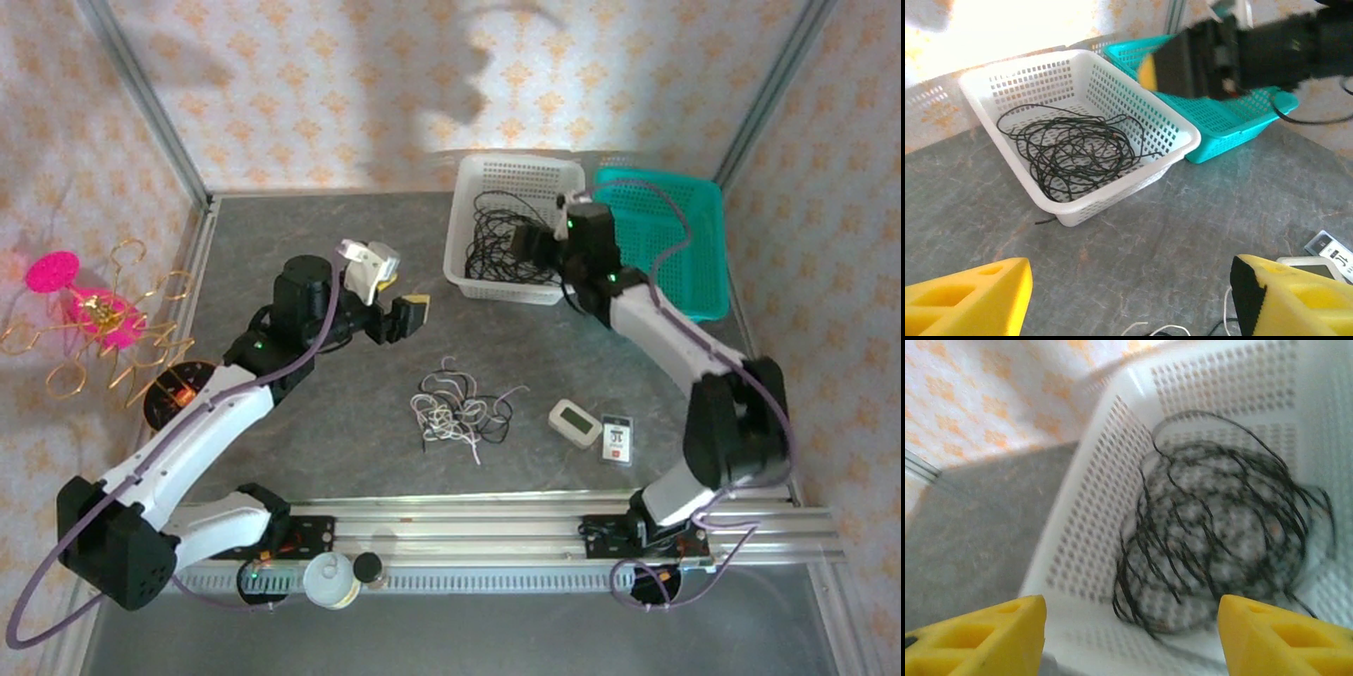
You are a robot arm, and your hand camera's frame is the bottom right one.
[INFO] the blk coil at 1220,543 lateral side: right
[INFO] axial distance tip to the blk coil at 1220,543 (centimeters): 16.8
